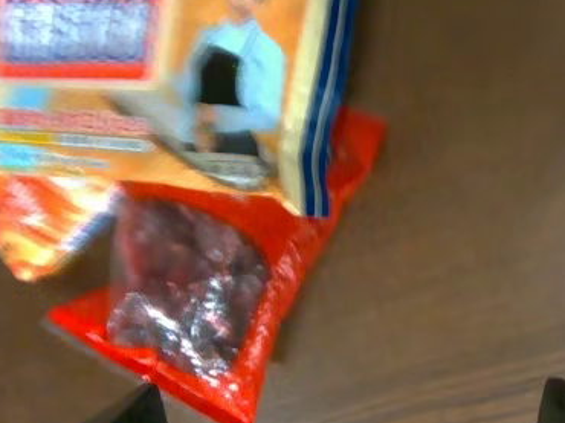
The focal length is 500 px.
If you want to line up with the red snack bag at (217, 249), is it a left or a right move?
left

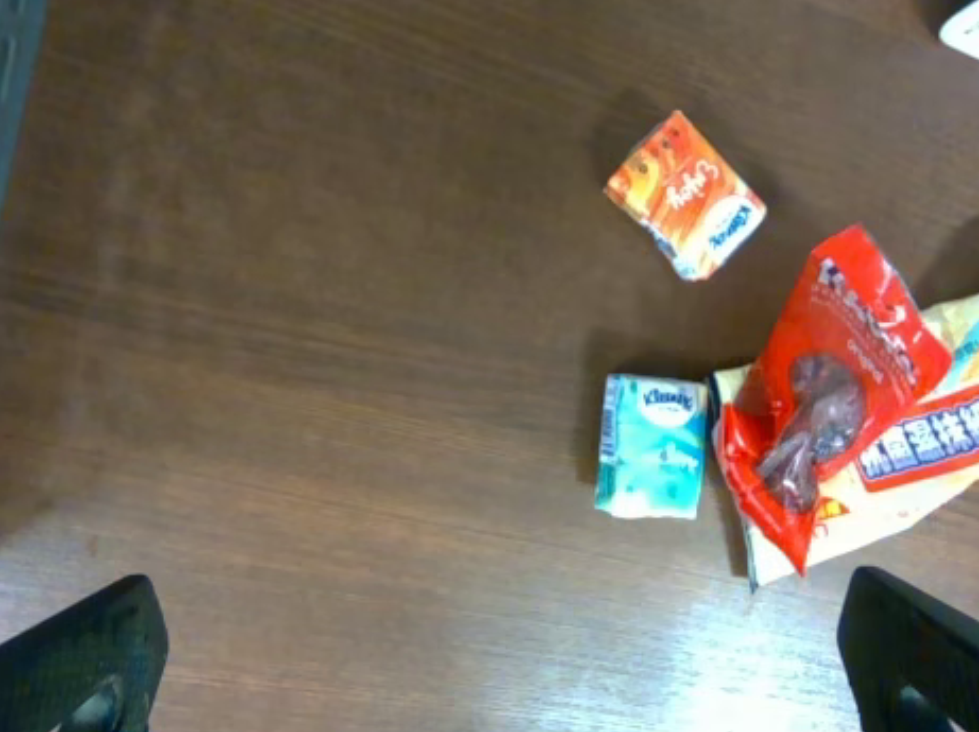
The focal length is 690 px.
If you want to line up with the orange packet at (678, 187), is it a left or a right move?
right

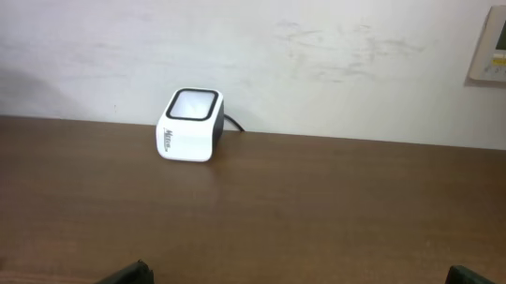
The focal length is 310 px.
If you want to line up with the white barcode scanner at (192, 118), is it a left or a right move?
left

